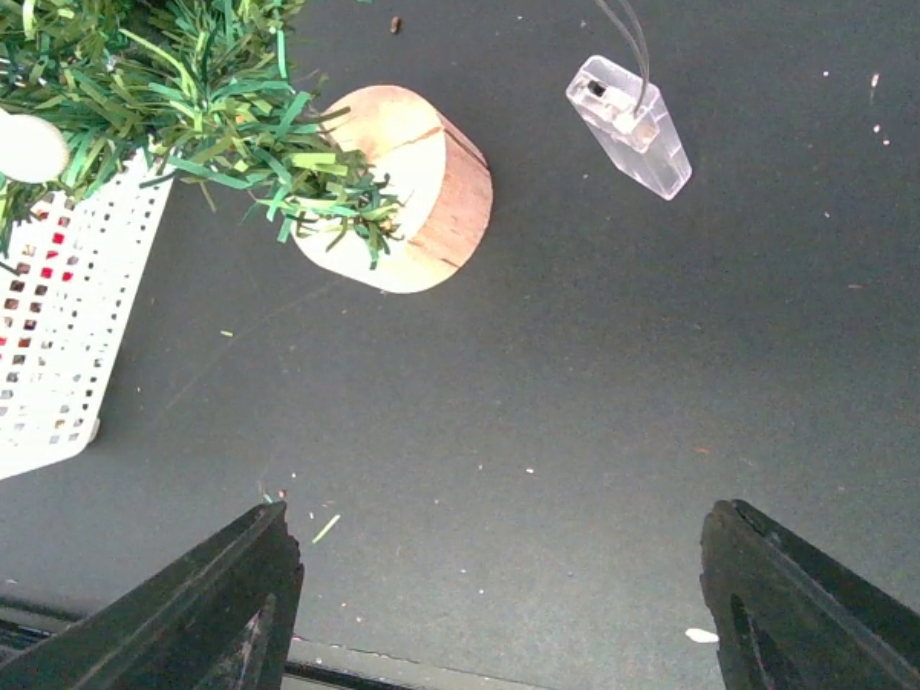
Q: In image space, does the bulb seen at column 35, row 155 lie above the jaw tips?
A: Yes.
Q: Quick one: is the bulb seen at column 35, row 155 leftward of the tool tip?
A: Yes
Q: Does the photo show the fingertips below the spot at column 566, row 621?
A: No.
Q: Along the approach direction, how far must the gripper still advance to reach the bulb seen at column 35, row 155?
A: 2.7in forward.
